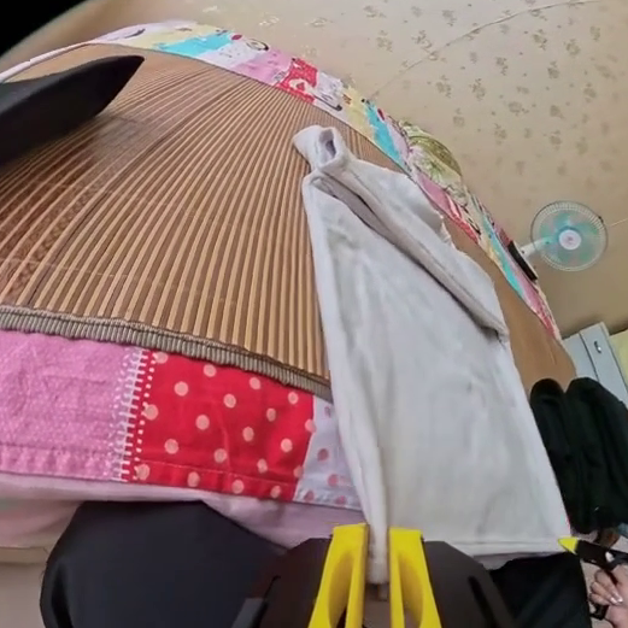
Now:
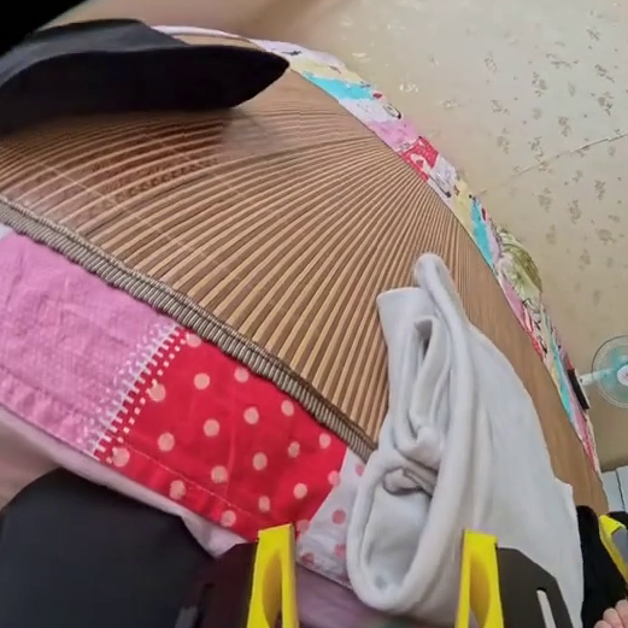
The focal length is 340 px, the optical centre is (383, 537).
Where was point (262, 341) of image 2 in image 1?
[215, 335]
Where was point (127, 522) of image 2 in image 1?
[164, 518]
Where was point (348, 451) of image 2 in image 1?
[315, 398]
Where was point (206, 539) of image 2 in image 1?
[227, 508]
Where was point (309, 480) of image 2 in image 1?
[290, 433]
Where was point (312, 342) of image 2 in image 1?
[256, 317]
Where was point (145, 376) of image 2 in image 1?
[136, 402]
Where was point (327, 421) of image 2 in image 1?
[290, 380]
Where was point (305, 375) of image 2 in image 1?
[260, 349]
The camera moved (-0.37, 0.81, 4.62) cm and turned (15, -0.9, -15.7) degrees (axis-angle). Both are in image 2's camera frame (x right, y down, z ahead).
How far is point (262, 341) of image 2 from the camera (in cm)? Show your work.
Same point in image 1: (215, 335)
Lens distortion: too large to triangulate
Estimated depth ≈ 16.8 cm
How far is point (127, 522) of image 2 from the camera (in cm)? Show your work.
Same point in image 1: (164, 518)
Lens distortion: too large to triangulate
Estimated depth ≈ 13.4 cm
